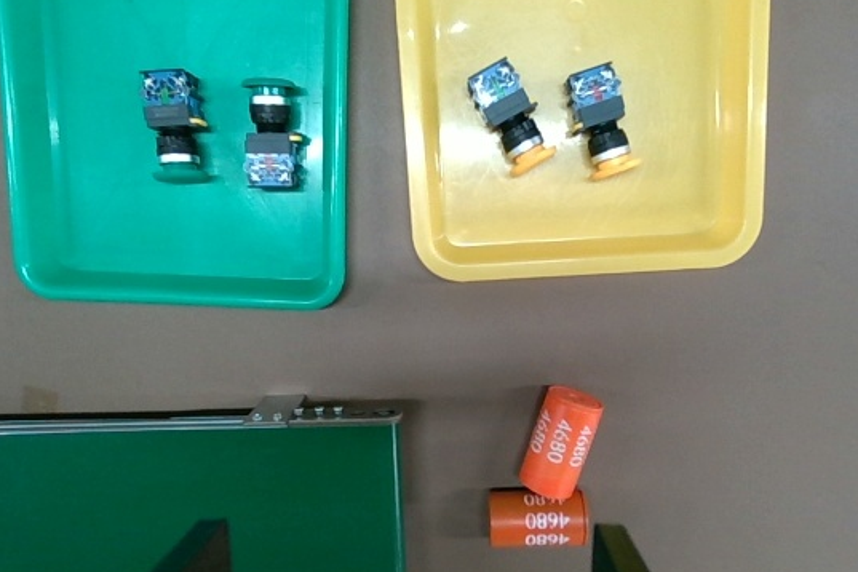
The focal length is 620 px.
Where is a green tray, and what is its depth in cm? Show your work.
Position in the image: (96, 7)
Endpoints: (5, 118), (344, 118)
Size in pixels = 344 - 5 = 339 px
Real size ~ 24.7 cm
Distance from the camera = focal length * real size / size in pixels = 620 * 24.7 / 339 = 45.2 cm
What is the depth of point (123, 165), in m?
0.480
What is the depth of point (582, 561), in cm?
54.4
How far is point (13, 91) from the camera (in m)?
0.446
